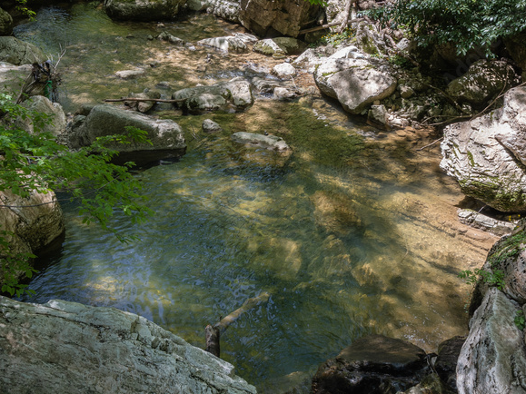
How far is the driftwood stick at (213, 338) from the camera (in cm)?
528.5
